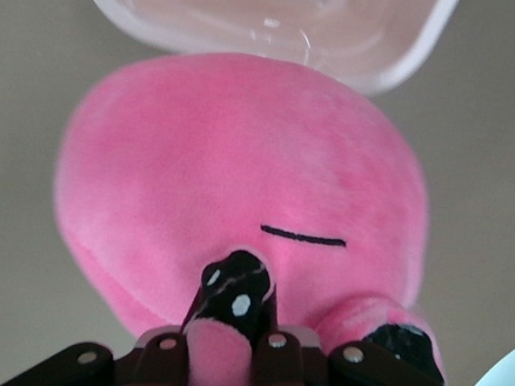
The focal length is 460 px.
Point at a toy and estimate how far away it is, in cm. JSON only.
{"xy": [238, 172], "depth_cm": 18.6}
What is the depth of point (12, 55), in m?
0.431
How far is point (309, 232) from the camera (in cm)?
17.2
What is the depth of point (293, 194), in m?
0.180
